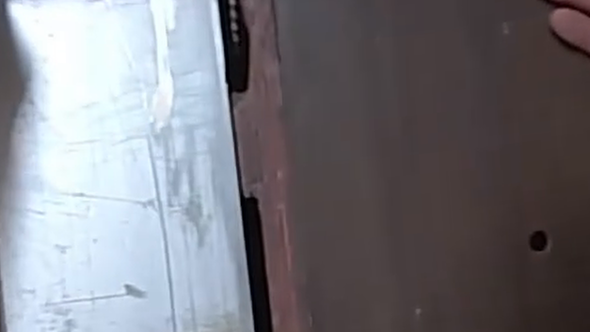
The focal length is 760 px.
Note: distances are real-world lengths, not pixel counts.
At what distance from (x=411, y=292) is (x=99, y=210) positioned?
0.18m

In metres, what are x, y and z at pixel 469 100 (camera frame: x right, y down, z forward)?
(0.099, -0.038, 0.431)

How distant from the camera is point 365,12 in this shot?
423 millimetres

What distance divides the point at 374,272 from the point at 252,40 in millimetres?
147

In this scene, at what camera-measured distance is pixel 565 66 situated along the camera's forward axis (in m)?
0.43

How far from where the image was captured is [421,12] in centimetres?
42.6

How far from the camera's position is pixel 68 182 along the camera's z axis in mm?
410

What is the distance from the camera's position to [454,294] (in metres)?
0.43

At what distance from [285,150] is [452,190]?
0.10 m

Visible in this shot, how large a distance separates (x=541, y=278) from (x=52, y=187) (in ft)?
0.92

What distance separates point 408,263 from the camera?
42.6cm

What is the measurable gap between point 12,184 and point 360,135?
191 millimetres

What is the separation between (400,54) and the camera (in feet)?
1.40

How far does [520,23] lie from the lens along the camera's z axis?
1.412 feet

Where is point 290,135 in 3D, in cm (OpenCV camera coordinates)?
(-0.2, -1.7, 42.4)

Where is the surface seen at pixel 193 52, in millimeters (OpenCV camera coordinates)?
(-56, -63, 418)

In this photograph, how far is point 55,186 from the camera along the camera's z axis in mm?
409
